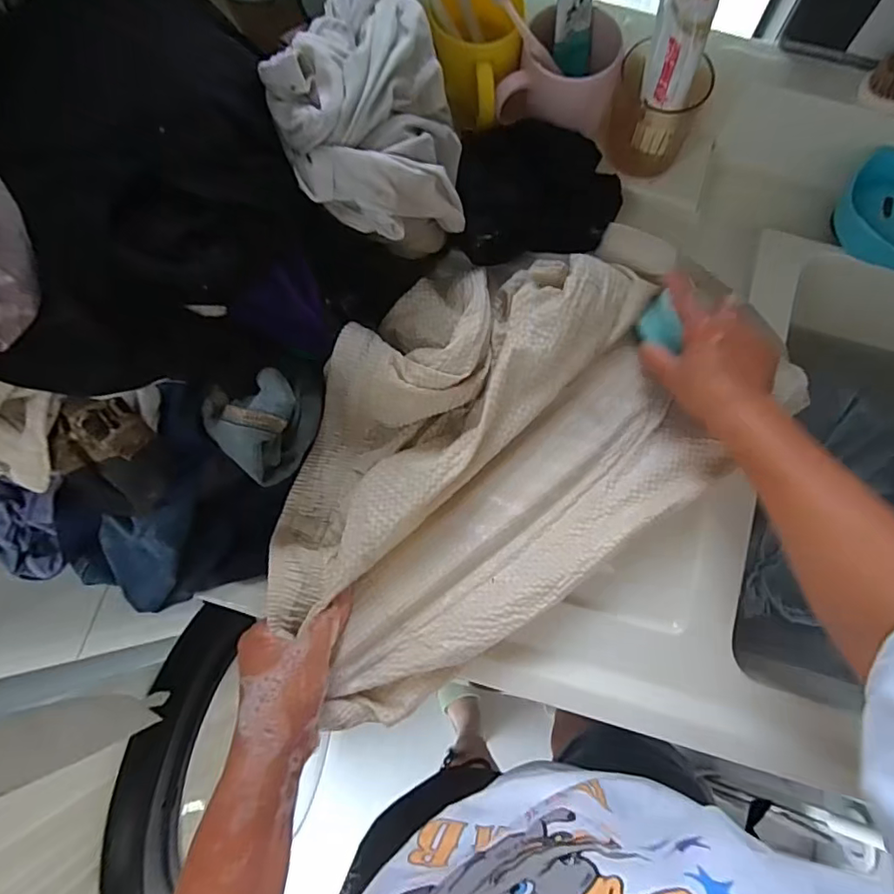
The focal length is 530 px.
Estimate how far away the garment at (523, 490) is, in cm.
44.3
